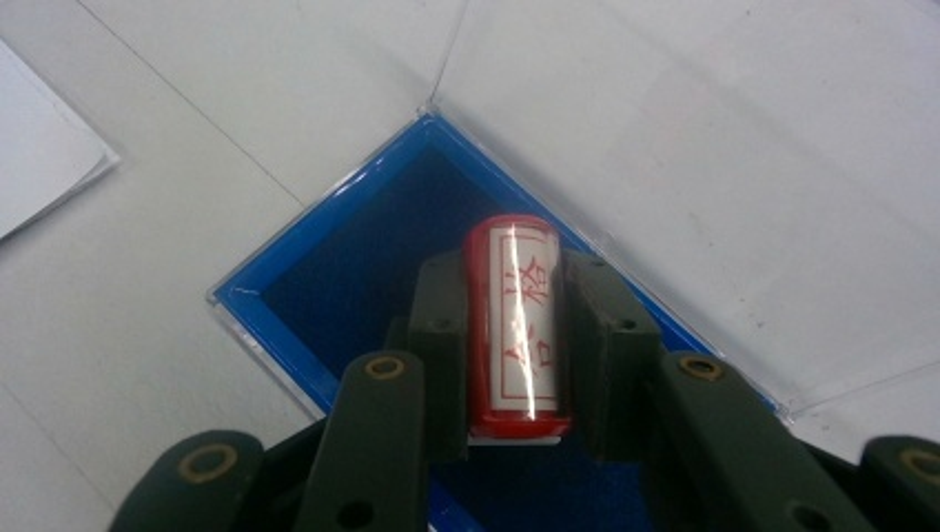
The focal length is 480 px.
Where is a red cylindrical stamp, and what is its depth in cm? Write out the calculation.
Location: (511, 247)
Opposite edges: (508, 215), (520, 437)
Size in pixels = √((520 − 508)² + (437 − 215)²) = 222 px
Actual size ≈ 4.5 cm
Distance from the camera = focal length × actual size / size in pixels = 480 × 4.5 / 222 = 9.7 cm
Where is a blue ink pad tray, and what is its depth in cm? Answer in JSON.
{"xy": [311, 300], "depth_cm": 12.9}
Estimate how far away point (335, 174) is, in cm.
15.7
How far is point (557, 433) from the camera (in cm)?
9.0
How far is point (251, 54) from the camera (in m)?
0.168
